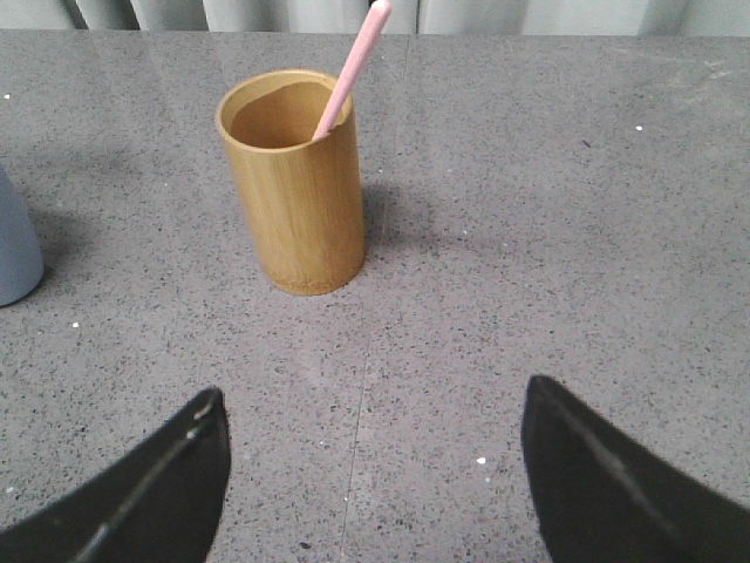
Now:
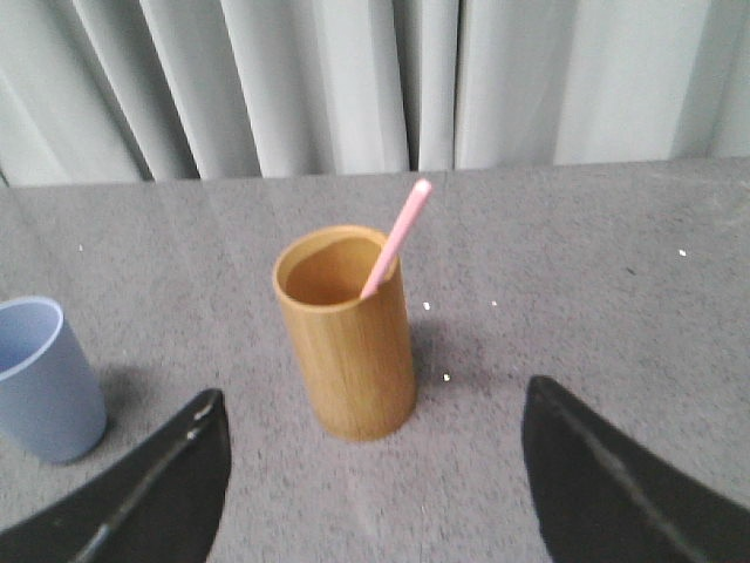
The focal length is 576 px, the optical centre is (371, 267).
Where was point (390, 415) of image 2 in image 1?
[339, 270]
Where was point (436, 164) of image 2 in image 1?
[399, 27]
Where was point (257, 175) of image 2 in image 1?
[203, 29]
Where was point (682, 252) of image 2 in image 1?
[639, 127]
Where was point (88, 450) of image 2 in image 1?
[24, 296]
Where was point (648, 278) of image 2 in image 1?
[602, 151]
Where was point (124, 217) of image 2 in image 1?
[56, 66]
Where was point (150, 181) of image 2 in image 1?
[83, 29]
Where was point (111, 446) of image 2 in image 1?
[49, 293]
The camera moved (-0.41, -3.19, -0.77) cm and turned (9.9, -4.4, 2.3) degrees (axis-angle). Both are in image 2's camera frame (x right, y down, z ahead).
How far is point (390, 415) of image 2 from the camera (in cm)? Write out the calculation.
In image 1: (339, 270)
Lens distortion: small
With the camera's turn undone = (339, 270) rotated by (-9.9, 4.4, -2.3) degrees = (385, 371)
Disparity in y = 371 - 415 = -44 px
Pixels from centre = 371 - 267 = 104 px
Depth = (focal length * move down - pixels from centre * move ahead) / disparity = (576 * (-3.19) - 104 * (-0.77)) / (-44) = (-1837.44 - (-80.08)) / (-44) = -1757.36 / (-44) = 39.9 cm
